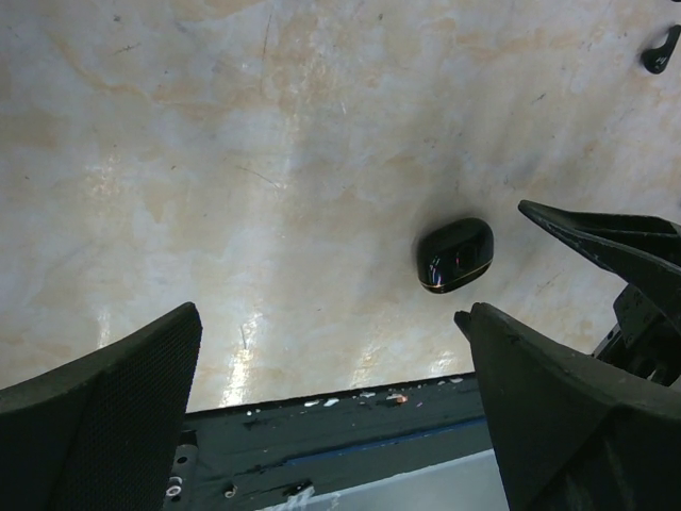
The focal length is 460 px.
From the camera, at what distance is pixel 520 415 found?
11.0 centimetres

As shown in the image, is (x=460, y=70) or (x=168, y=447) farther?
(x=460, y=70)

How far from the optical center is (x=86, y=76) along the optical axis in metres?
0.172

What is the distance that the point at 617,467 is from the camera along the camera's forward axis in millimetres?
73

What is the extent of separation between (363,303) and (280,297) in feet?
0.199

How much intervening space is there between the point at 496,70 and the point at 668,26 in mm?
134

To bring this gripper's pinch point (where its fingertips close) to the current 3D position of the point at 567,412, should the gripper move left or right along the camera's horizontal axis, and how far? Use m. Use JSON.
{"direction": "right", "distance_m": 0.045}

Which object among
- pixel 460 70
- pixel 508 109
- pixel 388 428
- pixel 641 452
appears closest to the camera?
pixel 641 452

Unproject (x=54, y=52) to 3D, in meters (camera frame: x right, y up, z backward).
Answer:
(-0.104, 0.074, -0.164)

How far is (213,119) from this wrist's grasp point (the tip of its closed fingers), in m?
0.108

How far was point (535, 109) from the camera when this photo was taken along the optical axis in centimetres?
27.8

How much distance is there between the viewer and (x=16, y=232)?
190 millimetres

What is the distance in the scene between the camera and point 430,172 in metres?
0.269

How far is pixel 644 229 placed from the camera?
25.6 cm

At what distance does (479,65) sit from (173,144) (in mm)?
162

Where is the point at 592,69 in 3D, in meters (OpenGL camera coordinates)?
(0.153, 0.113, -0.280)

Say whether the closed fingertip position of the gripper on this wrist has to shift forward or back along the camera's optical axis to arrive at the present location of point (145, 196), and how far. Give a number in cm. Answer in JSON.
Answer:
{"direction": "forward", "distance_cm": 5.6}

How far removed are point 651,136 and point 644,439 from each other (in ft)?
1.152

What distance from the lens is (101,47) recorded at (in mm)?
169

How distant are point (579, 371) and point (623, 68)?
274 mm

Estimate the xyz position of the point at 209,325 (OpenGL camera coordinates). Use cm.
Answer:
(-7.5, -3.9, -25.9)

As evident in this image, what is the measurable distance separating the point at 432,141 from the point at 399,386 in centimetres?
20.7

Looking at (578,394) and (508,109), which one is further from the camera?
(508,109)

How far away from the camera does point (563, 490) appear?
8.9 cm

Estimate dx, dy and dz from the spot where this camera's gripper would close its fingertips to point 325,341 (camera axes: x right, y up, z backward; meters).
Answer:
(-0.009, -0.038, -0.158)

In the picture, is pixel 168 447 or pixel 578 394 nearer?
pixel 578 394

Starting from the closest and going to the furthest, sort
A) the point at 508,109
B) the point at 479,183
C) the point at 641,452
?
the point at 641,452
the point at 508,109
the point at 479,183
